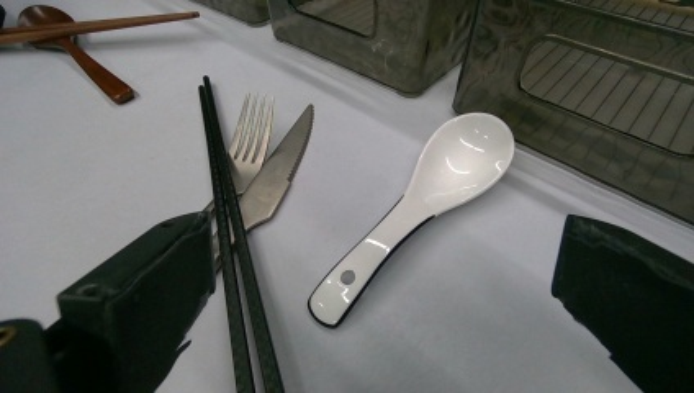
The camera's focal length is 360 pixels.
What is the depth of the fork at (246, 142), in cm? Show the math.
True span: about 2.2 cm
Edges: (233, 138), (268, 149)
Span in the image = sqrt((268 - 233)^2 + (149 - 138)^2) = 37 px
Depth = focal length * true span / span in the image = 360 * 2.2 / 37 = 21.4 cm
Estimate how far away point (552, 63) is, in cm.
25.6
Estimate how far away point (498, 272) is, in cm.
15.4
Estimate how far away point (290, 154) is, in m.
0.21
